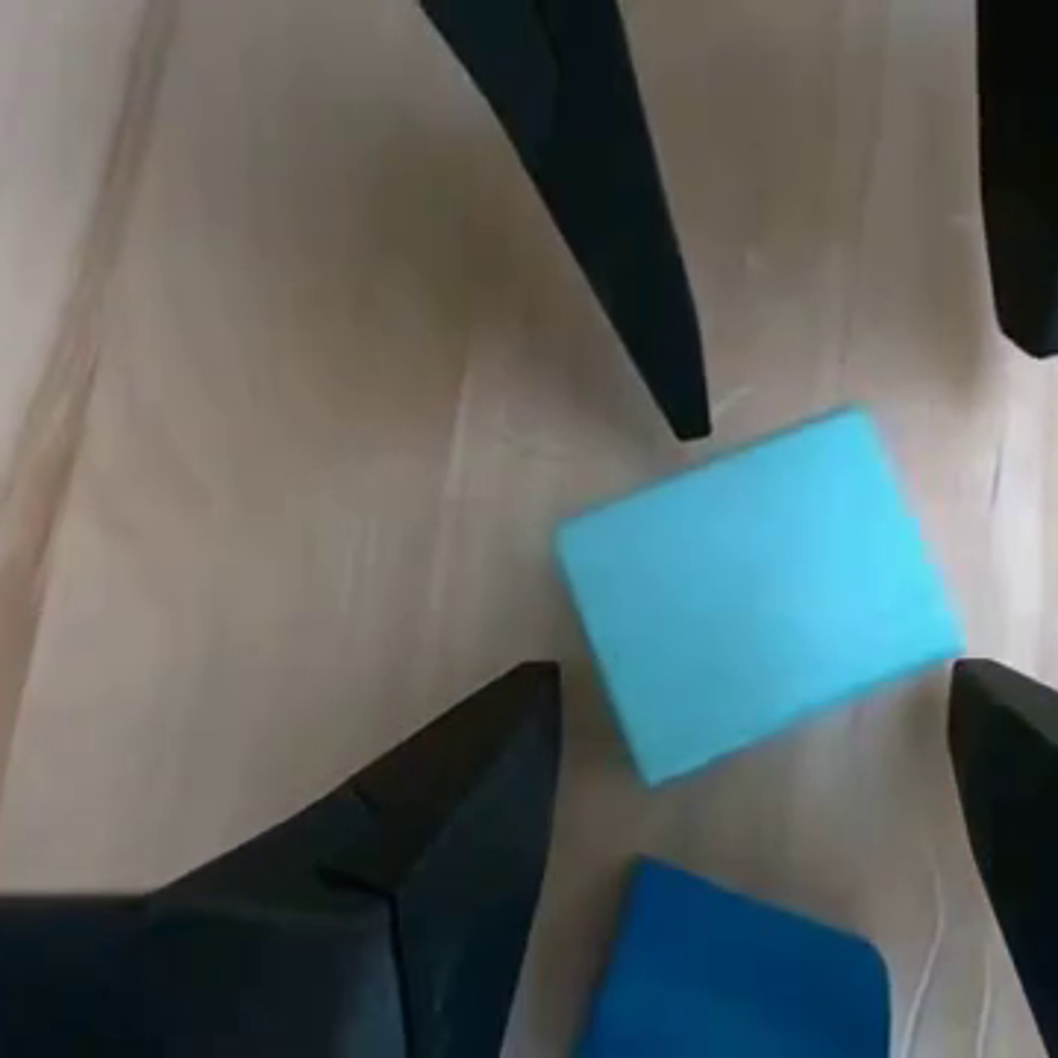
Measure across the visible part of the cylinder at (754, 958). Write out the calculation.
Real span ≈ 3.0 cm
Edge pixels: (609, 958), (880, 958)
Span in pixels = 880 - 609 = 271 px
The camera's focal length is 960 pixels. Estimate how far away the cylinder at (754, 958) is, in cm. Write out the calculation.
Distance from the camera = focal length * real span / span in pixels = 960 * 3.0 / 271 = 10.6 cm
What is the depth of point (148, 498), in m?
0.118
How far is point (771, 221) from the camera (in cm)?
12.3
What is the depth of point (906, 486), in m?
0.119
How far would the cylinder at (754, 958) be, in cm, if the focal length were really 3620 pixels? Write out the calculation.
Distance from the camera = focal length * real span / span in pixels = 3620 * 3.0 / 271 = 40.1 cm
